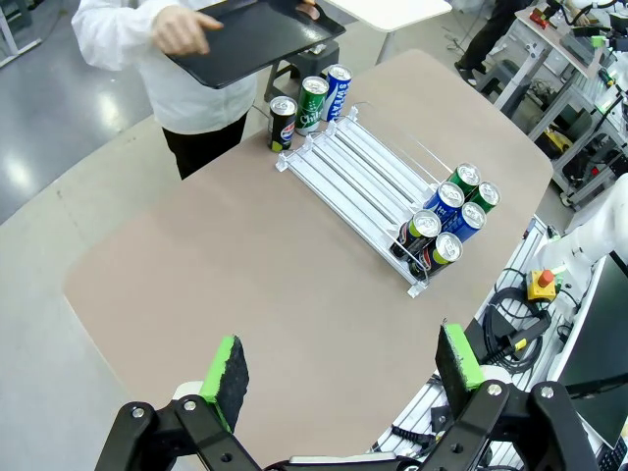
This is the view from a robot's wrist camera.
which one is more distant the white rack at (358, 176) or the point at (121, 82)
The point at (121, 82).
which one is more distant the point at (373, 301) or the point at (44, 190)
The point at (44, 190).
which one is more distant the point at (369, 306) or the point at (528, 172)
The point at (528, 172).
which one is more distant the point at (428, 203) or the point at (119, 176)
The point at (119, 176).
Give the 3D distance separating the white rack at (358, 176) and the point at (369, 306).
Around 28.0 cm.
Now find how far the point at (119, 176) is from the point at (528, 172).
Around 180.2 cm.
